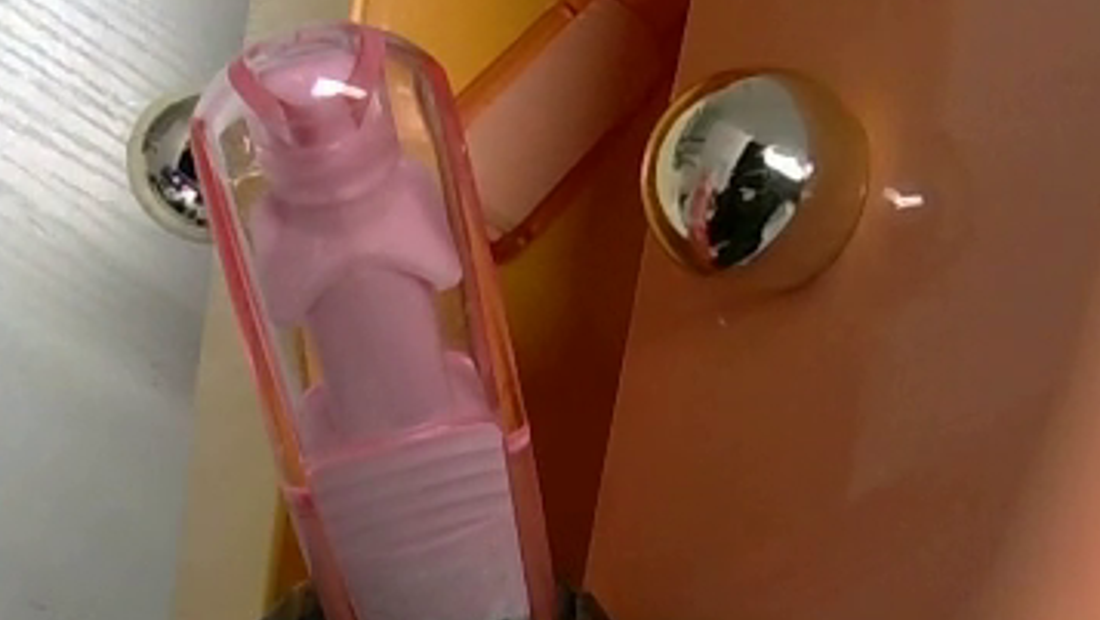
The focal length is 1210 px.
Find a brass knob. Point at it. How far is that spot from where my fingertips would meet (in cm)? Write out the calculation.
Where the fingertips would meet: pixel (445, 615), depth ≈ 14.9 cm
Brass knob: pixel (753, 177), depth ≈ 11.9 cm
Forward = object depth − fingertip depth = 11.9 − 14.9 = -3.0 cm
Right of the fingertips ≈ 3.2 cm
Down from the fingertips ≈ -4.6 cm
Distance = √(forward² + right² + down²) = √((-3.0)² + 3.2² + (-4.6)²) = 6.4 cm
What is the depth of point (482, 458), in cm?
12.5
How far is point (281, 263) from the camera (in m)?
0.116
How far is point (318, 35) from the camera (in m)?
0.112
